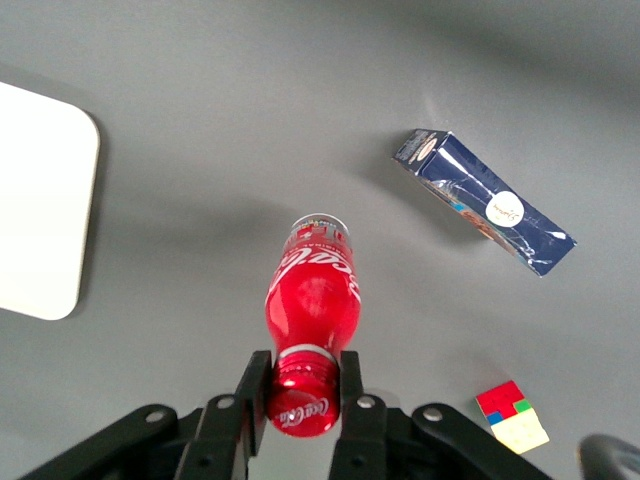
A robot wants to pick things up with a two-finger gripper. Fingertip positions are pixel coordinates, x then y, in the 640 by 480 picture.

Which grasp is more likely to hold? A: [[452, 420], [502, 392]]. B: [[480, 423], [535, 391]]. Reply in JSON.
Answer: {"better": "B", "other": "slips"}

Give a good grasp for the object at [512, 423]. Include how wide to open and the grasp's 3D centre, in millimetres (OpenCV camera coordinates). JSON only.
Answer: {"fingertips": [[480, 421], [538, 404]], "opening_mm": 78, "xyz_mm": [242, 227, 501]}

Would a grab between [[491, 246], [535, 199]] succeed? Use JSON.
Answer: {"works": true}

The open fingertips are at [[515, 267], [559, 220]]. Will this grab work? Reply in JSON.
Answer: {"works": false, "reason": "off_balance"}

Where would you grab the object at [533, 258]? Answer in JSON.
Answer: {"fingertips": [[466, 226], [510, 177]]}

